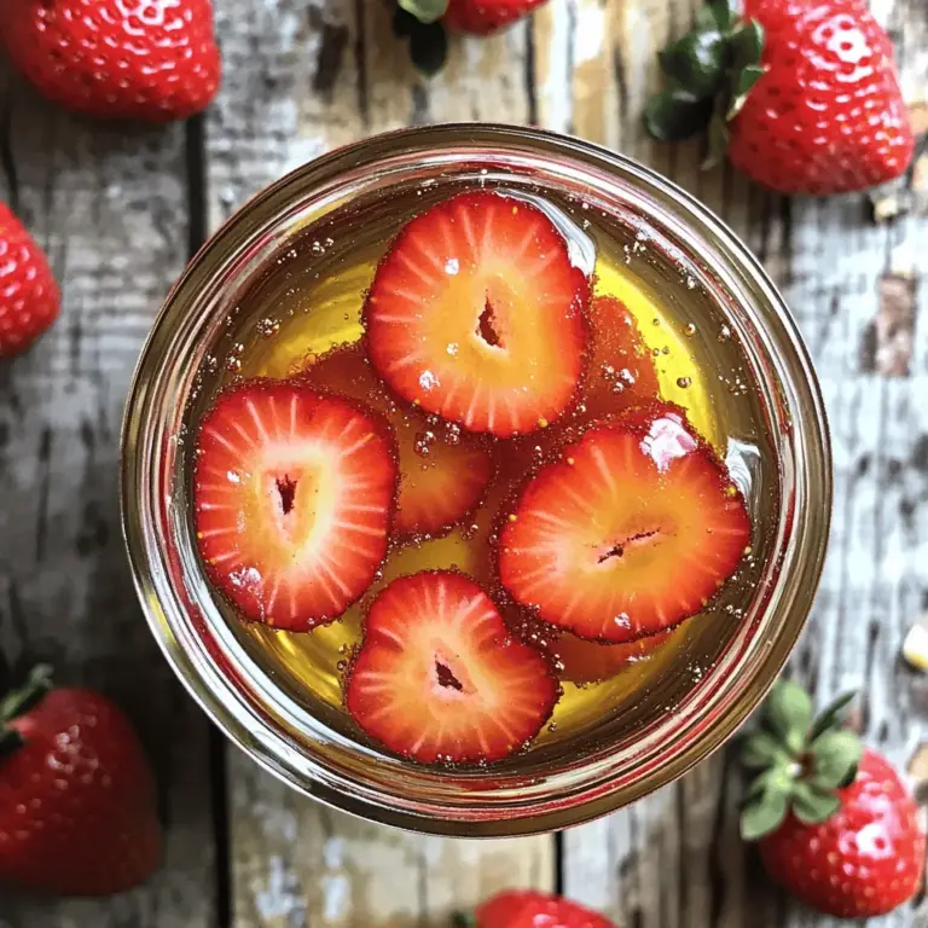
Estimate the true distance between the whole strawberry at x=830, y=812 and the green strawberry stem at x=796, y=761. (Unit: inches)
0.4 in.

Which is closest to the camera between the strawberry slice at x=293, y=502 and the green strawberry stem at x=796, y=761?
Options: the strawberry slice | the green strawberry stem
the strawberry slice

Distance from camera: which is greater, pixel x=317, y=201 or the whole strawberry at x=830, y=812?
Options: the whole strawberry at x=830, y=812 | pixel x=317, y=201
the whole strawberry at x=830, y=812

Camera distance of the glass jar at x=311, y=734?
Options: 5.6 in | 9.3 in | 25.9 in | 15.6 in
9.3 in

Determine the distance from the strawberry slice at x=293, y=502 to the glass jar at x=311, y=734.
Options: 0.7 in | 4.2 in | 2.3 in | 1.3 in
1.3 in

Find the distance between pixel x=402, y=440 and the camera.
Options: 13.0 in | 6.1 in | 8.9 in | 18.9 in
8.9 in

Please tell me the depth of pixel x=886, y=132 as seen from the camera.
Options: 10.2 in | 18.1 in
10.2 in

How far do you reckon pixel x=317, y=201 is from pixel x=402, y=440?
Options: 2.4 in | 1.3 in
1.3 in

